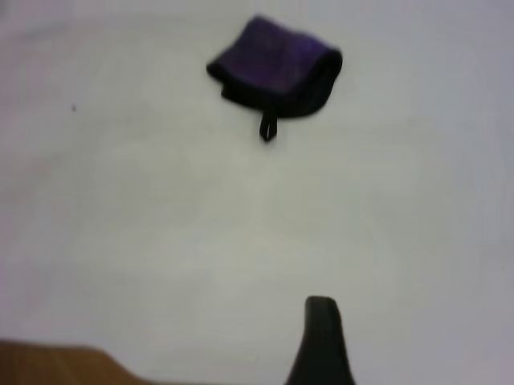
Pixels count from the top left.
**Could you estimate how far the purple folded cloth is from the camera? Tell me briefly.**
I'd estimate 0.544 m.

